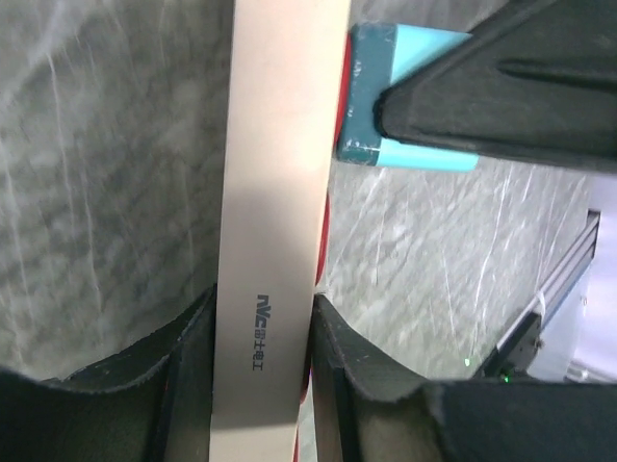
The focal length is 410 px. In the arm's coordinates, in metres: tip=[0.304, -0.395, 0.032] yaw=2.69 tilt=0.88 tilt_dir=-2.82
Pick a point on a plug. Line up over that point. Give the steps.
Plug: at (370, 73)
Where the gripper would land: (230, 281)
Gap right in the picture ≈ 0.018 m
Gap up in the picture ≈ 0.075 m
Picture right, in the arm's axes = (cos(yaw), sin(yaw)) = (cos(2.69), sin(2.69)) = (-0.900, 0.436)
Picture up, in the arm's axes = (-sin(yaw), cos(yaw)) = (-0.436, -0.900)
Move = gap right × picture right + gap up × picture up = 0.018 × (-0.900, 0.436) + 0.075 × (-0.436, -0.900) = (-0.049, -0.060) m
Target = tip + move = (0.304, -0.395) + (-0.049, -0.060) = (0.255, -0.455) m
Length of the move = √((-0.049)² + (-0.060)²) = 0.077 m
Lined up already (within 0.02 m)? 0.077 ≥ 0.02, so no
